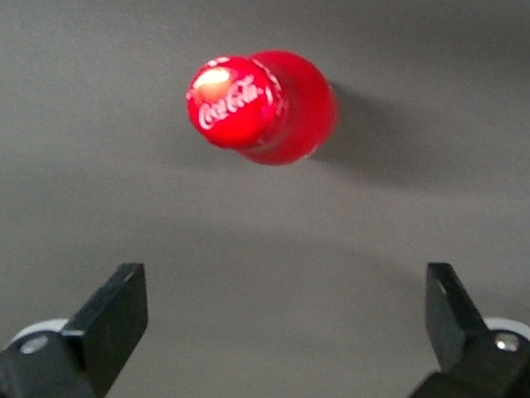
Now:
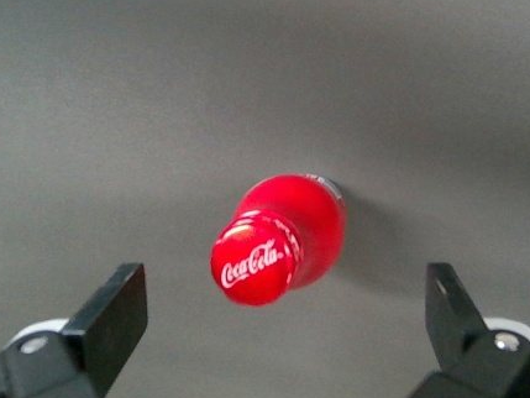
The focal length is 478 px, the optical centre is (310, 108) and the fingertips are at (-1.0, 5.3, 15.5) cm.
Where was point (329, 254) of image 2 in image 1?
[319, 126]
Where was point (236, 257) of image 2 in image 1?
[214, 97]
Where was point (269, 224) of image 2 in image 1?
[247, 64]
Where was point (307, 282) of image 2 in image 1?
[297, 153]
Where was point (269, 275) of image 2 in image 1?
[250, 112]
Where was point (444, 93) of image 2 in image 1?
out of view
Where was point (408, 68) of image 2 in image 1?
out of view
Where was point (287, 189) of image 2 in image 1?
[274, 59]
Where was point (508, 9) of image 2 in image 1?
out of view
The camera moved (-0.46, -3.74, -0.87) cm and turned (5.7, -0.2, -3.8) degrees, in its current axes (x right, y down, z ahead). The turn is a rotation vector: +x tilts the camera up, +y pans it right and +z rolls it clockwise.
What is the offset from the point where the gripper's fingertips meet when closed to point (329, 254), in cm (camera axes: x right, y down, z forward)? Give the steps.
In image 1: (319, 126)
Lens distortion: small
With the camera's turn undone = (319, 126) rotated by (-5.7, 0.2, 3.8) degrees = (318, 175)
Disparity in y = 175 − 254 = -79 px
Pixels from centre = 175 − 108 = 67 px
Depth = (focal length × move down − pixels from centre × move ahead) ÷ disparity = (478 × (-3.74) − 67 × (-0.87)) ÷ (-79) = (-1787.72 − (-58.29)) ÷ (-79) = -1729.43 ÷ (-79) = 21.9 cm
Right of the camera = (x − centre x) × depth ÷ focal length = (329 − 310) × 21.9 ÷ 478 = 0.9 cm
Down from the camera = (y − centre y) × depth ÷ focal length = (254 − 108) × 21.9 ÷ 478 = 6.7 cm
From the fingertips = (right, down, depth) − fingertips = (0.9, 6.7, 21.9) − (-1.0, 5.3, 15.5) = (1.9, 1.4, 6.4) cm
Is that point where the fingertips would close? no
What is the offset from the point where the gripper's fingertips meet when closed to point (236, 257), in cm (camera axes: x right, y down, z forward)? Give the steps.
In image 1: (214, 97)
Lens distortion: small
With the camera's turn undone = (214, 97) rotated by (-5.7, 0.2, 3.8) degrees = (215, 138)
Disparity in y = 138 − 257 = -119 px
Pixels from centre = 138 − 108 = 30 px
Depth = (focal length × move down − pixels from centre × move ahead) ÷ disparity = (478 × (-3.74) − 30 × (-0.87)) ÷ (-119) = (-1787.72 − (-26.1)) ÷ (-119) = -1761.62 ÷ (-119) = 14.8 cm
Right of the camera = (x − centre x) × depth ÷ focal length = (236 − 310) × 14.8 ÷ 478 = -2.3 cm
Down from the camera = (y − centre y) × depth ÷ focal length = (257 − 108) × 14.8 ÷ 478 = 4.6 cm
From the fingertips = (right, down, depth) − fingertips = (-2.3, 4.6, 14.8) − (-1.0, 5.3, 15.5) = (-1.3, -0.7, -0.7) cm
Is that point where the fingertips would close? yes
